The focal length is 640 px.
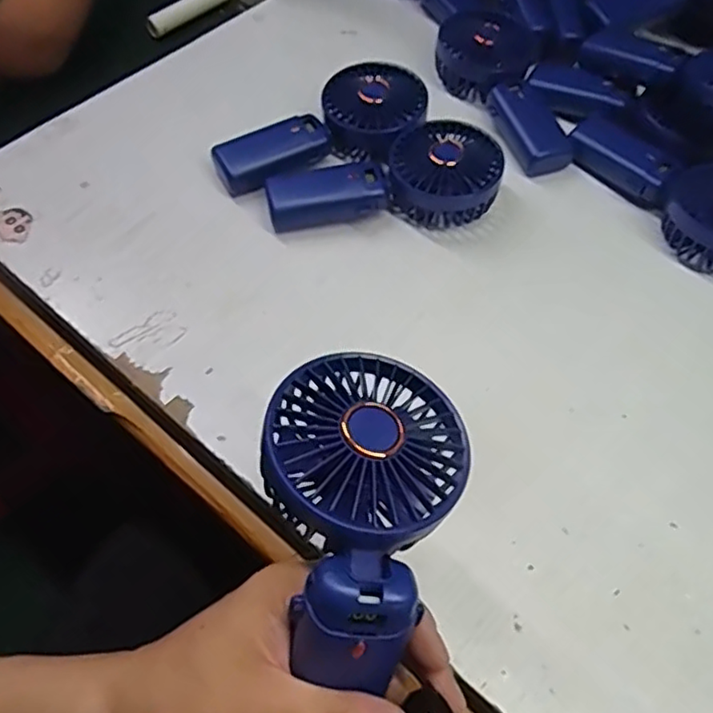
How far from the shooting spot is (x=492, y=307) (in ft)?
1.570

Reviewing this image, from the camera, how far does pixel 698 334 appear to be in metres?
0.475

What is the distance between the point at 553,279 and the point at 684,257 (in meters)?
0.108

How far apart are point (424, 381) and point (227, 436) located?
168mm

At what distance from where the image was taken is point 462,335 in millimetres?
462

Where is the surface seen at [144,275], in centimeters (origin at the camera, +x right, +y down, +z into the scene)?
(-15.6, -6.0, 47.5)

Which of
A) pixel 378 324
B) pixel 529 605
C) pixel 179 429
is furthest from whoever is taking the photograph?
pixel 378 324

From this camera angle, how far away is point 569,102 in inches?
22.59

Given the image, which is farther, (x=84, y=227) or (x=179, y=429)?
(x=84, y=227)

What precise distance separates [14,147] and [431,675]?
53.0cm

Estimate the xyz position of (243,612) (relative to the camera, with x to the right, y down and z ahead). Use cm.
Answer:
(-4.5, 10.3, 26.0)

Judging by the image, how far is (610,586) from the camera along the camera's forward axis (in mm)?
366

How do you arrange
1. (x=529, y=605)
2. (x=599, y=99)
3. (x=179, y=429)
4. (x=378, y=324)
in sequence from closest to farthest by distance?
(x=529, y=605) → (x=179, y=429) → (x=378, y=324) → (x=599, y=99)

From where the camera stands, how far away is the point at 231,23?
672mm

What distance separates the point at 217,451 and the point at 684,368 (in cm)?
32.8

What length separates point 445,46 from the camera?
1.964 feet

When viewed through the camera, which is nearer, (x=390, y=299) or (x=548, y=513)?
(x=548, y=513)

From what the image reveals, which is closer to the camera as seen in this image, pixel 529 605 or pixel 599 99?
pixel 529 605

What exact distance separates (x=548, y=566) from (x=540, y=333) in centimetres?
17.0

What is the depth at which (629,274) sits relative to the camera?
1.660 ft

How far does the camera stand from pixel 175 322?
1.487 feet

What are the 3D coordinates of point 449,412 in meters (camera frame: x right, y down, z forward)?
(0.041, 0.025, 0.283)

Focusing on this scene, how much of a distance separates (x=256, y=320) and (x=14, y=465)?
69.8 cm
